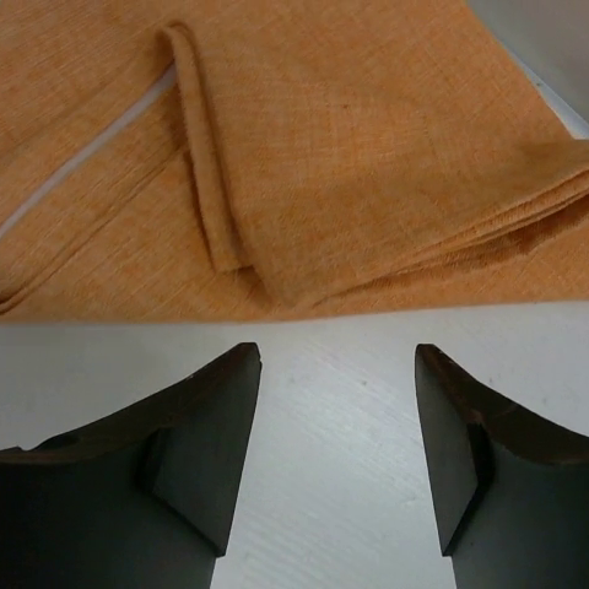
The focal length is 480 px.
tcp to the orange cloth located at (x=347, y=156) along the approach axis, how far
Give it in centimetres. Just the number. 14.4
